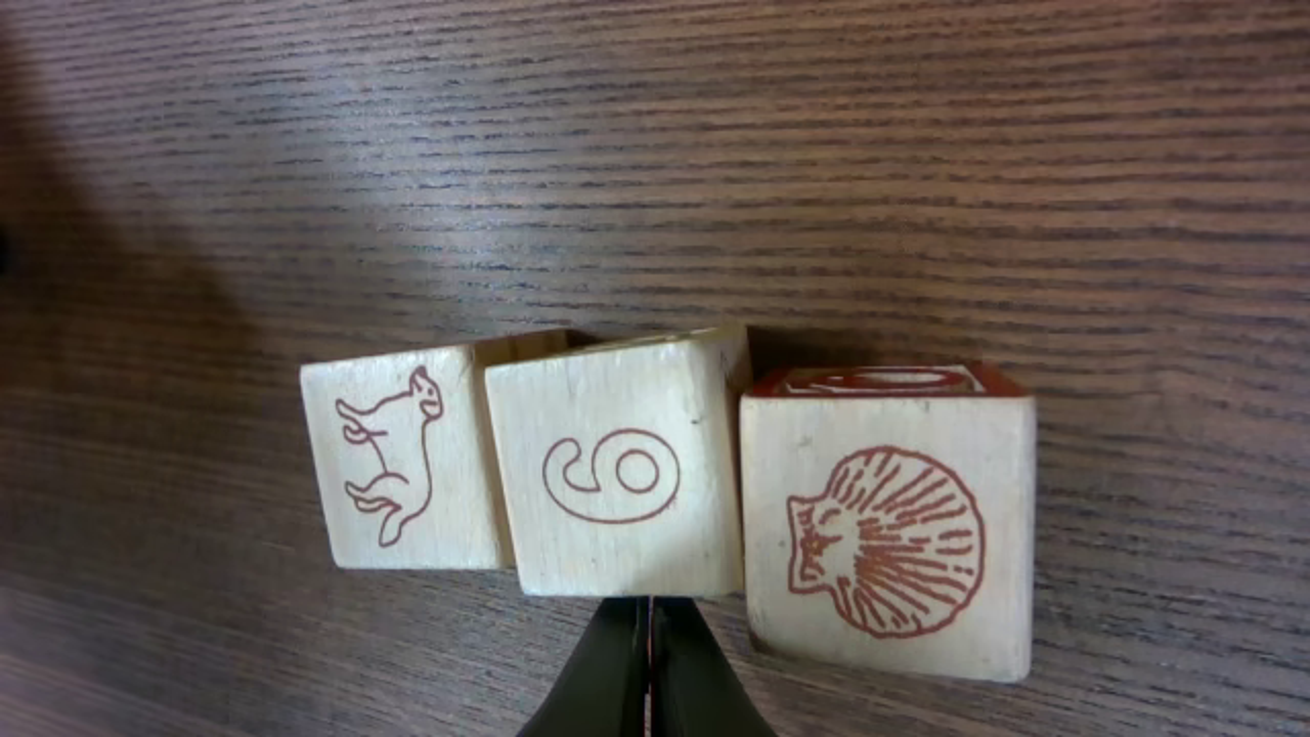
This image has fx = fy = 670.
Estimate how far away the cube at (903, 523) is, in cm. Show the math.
True span ≈ 2.8 cm
Edges: (746, 523), (1032, 523)
Apparent span = 1032 - 746 = 286 px
Distance from the camera = focal length × true span / apparent span = 670 × 2.8 / 286 = 6.6 cm
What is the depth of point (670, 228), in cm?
10.3
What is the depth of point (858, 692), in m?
0.103
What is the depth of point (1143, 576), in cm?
8.8
